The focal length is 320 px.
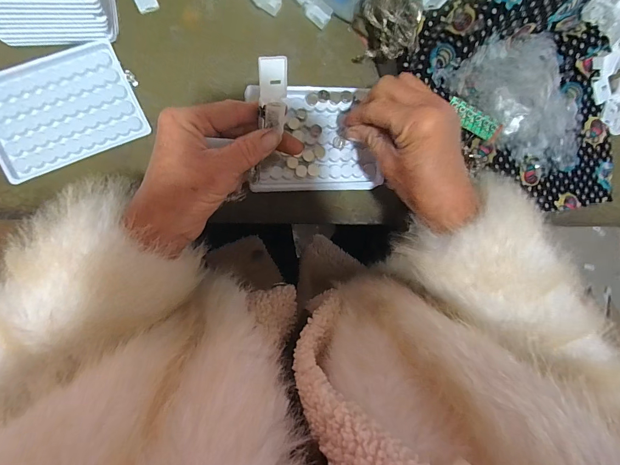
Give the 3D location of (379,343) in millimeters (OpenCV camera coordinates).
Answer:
(50, 80, 233)

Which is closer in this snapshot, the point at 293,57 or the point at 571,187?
the point at 293,57

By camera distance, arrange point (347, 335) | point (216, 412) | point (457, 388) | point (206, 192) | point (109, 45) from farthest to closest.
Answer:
point (109, 45), point (347, 335), point (206, 192), point (457, 388), point (216, 412)

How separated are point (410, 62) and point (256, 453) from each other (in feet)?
1.217

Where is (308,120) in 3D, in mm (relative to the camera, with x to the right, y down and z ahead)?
(-2, -107, 312)

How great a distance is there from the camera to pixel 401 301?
26.4cm

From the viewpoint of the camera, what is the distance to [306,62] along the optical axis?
34.6 centimetres

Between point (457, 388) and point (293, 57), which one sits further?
point (293, 57)

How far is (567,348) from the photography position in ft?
0.826

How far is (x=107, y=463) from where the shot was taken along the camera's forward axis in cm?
13.4

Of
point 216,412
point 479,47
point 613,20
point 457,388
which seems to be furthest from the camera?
point 613,20

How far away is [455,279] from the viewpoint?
0.257 metres

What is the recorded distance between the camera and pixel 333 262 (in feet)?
1.607

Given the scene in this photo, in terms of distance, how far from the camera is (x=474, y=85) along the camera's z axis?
36.4 cm

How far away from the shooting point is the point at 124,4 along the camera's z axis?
30.7 centimetres

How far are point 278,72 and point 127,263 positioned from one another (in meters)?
0.162

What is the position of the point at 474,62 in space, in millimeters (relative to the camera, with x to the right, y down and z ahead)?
(181, -187, 356)

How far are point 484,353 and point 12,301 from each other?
0.967 ft

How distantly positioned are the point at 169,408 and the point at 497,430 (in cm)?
16.4

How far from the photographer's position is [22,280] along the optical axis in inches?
8.07

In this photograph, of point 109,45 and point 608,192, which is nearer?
point 109,45

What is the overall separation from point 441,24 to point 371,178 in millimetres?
187

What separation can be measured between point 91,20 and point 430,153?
1.003 feet
